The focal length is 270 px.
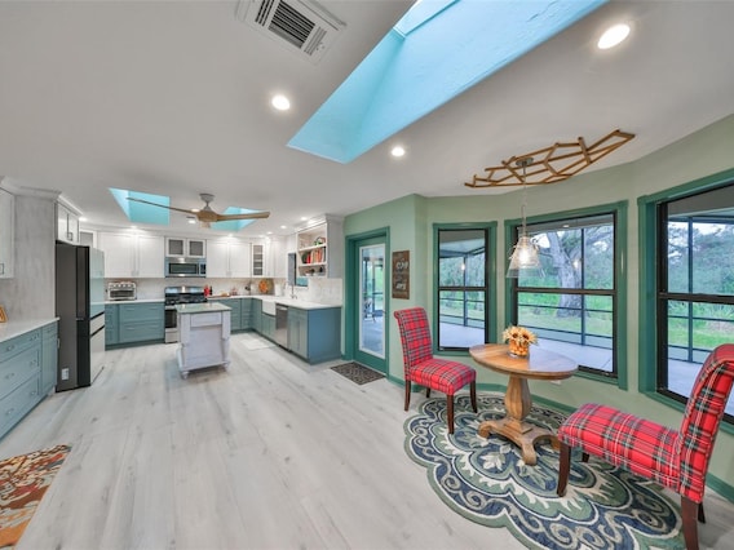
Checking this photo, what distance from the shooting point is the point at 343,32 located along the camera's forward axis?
1.22m

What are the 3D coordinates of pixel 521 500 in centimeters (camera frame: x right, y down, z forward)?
(100, 146, 180)

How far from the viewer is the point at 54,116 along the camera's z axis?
181 cm

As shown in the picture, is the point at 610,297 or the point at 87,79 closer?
the point at 87,79

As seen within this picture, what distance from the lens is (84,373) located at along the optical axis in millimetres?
3434

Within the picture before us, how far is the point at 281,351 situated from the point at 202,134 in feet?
13.1

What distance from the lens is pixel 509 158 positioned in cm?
243

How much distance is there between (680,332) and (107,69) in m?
4.52

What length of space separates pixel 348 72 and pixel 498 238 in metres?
2.75

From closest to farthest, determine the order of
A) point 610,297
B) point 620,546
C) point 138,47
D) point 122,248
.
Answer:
point 138,47, point 620,546, point 610,297, point 122,248

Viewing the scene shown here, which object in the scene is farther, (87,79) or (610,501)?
(610,501)

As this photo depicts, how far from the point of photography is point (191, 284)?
6.49 m

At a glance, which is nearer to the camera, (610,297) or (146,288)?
(610,297)

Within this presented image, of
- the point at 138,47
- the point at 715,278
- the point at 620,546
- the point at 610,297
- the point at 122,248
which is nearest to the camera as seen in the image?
the point at 138,47

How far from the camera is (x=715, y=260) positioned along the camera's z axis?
7.09 feet

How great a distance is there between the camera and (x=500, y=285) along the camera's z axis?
3481mm

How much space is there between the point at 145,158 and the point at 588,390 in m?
4.80

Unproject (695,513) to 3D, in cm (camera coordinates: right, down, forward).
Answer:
(168, 122, 144)

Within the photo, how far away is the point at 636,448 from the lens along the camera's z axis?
5.34ft

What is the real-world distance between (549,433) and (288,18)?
332 centimetres

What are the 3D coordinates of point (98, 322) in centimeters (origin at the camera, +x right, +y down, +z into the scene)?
(-392, 70, 392)

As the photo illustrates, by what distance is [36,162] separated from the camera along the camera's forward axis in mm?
2477

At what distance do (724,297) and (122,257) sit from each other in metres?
8.26
